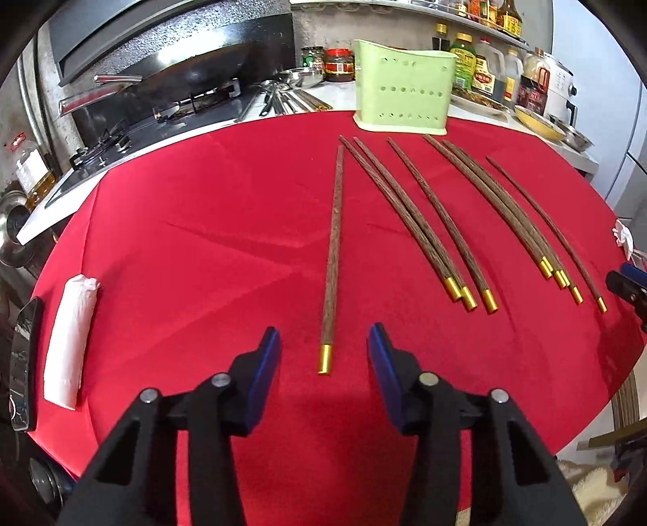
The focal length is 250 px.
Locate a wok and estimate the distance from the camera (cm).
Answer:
[178,85], 35.2 cm

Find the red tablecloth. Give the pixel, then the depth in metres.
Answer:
(202,211), 0.217 metres

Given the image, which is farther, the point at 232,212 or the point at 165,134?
the point at 165,134

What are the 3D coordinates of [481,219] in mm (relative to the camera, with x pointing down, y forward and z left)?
(-49, 192, -145)

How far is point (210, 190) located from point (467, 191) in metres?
0.27

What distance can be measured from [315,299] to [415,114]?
30.9cm

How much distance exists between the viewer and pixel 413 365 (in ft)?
0.28

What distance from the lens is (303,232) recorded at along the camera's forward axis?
0.620 feet

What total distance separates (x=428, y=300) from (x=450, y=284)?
0.76 inches

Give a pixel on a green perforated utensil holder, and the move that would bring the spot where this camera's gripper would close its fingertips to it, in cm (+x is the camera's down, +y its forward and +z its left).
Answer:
[402, 99], offset (-27.2, 13.9, -11.0)

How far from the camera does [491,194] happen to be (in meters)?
0.21

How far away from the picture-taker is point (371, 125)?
1.006ft

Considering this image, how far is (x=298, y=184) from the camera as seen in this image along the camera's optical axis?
9.09 inches

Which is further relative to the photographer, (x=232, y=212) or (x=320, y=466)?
(x=232, y=212)

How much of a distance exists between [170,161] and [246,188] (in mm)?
197

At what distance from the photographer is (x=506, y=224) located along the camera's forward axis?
188 millimetres

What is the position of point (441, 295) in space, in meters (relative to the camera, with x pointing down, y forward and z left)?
(0.015, 0.150, -0.077)

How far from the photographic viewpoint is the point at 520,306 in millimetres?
138

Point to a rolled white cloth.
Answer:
(71,336)

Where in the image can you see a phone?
(22, 364)

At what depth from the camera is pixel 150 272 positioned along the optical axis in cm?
17.5

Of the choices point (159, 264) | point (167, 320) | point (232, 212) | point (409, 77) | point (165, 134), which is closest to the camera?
point (167, 320)
